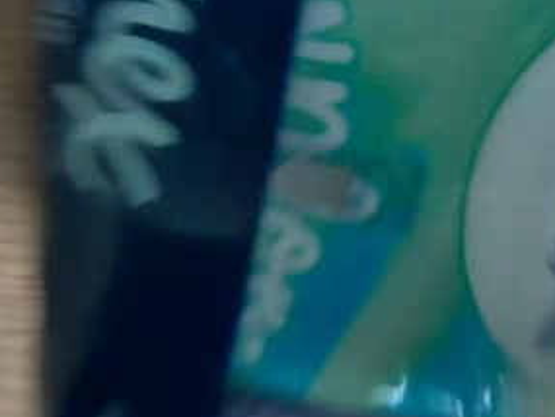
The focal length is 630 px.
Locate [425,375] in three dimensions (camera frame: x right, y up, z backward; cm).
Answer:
(1.5, -1.7, -6.1)

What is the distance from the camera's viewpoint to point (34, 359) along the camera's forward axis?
0.143 metres

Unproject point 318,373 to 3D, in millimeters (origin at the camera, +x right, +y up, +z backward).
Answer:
(4, -17, -63)

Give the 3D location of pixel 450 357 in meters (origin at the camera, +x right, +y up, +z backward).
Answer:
(0.017, -0.015, -0.060)

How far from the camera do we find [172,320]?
65 millimetres

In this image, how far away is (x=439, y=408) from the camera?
0.062 m

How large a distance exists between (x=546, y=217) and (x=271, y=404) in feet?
0.108

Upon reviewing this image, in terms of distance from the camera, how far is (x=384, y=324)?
6.0cm

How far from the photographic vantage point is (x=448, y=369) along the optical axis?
0.198 ft

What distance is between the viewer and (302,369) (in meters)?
0.063

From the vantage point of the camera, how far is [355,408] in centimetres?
6.3

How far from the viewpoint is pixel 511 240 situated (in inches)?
2.21

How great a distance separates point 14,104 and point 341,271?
0.293 ft

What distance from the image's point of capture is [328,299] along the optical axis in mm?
61

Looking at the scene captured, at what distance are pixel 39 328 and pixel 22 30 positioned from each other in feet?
0.202
